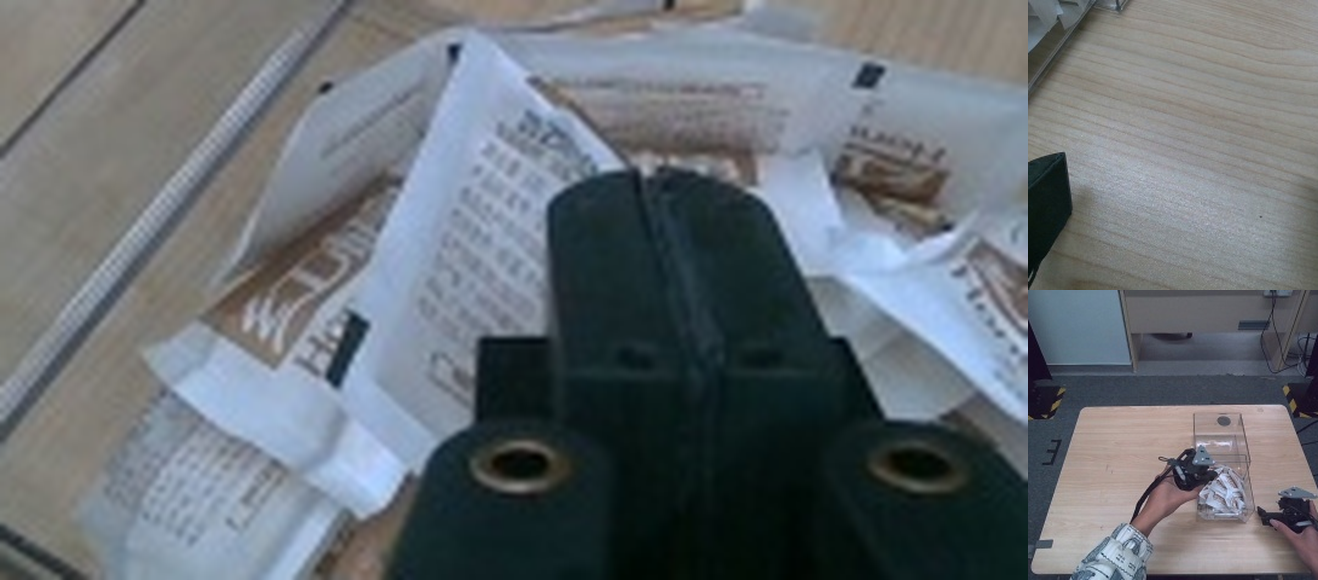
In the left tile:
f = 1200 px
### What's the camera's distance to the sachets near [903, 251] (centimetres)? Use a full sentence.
Relative to the camera, the sachets near [903, 251] sits at a depth of 17.5 centimetres.

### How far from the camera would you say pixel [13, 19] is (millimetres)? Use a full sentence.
The distance from the camera to pixel [13, 19] is 294 millimetres.

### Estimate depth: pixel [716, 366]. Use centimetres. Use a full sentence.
The range from the camera to pixel [716, 366] is 8.2 centimetres.

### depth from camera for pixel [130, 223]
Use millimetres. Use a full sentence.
From the lens, pixel [130, 223] is about 266 millimetres away.

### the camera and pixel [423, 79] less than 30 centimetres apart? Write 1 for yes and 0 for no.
1

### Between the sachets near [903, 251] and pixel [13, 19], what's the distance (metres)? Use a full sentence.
The segment joining the sachets near [903, 251] and pixel [13, 19] has a length of 0.225 metres.

